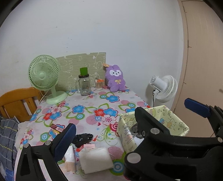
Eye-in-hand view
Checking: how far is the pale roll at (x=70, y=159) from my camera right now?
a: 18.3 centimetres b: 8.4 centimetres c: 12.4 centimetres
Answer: a: 18.3 centimetres
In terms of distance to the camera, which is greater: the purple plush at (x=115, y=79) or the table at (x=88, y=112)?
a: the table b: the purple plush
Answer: b: the purple plush
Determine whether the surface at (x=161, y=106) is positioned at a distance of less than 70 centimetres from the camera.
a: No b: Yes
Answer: b: Yes
